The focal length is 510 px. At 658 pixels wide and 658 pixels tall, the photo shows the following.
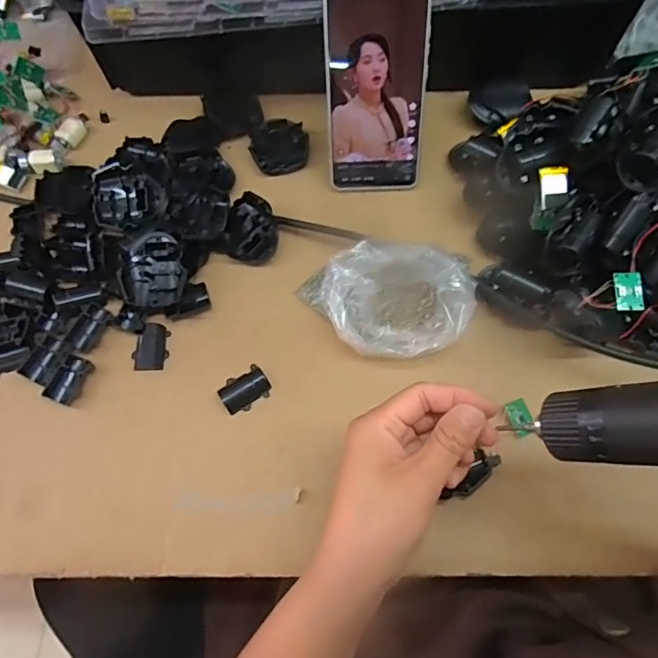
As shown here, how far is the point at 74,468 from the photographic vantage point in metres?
0.385

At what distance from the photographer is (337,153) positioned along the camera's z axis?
1.442ft

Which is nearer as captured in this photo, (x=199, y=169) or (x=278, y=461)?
(x=278, y=461)

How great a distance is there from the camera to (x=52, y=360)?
40.7cm

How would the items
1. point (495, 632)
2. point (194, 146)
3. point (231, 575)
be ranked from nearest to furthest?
point (495, 632) → point (231, 575) → point (194, 146)

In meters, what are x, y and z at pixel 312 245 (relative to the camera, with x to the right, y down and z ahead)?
(-0.015, -0.074, 0.452)

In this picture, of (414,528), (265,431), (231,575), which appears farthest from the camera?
(265,431)

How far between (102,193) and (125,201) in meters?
0.021

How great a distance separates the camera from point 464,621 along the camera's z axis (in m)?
0.312

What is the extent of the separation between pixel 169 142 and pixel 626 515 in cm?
47.2

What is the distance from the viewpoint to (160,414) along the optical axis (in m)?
0.396

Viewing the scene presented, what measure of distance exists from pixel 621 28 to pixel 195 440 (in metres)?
0.490

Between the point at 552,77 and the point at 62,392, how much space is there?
0.519 meters

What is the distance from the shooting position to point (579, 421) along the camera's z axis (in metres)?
0.229

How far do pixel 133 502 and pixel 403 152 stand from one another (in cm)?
35.3

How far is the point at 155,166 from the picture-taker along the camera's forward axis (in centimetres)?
47.6

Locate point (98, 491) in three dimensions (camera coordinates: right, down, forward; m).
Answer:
(-0.170, 0.120, 0.378)

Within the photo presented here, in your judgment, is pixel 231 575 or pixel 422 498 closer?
pixel 422 498

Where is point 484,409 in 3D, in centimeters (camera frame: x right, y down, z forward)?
(8.5, 4.4, 28.0)

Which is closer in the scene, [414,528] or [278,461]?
[414,528]

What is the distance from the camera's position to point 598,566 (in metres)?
0.342

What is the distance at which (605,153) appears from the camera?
14.34 inches

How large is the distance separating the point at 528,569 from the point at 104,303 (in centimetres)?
37.9
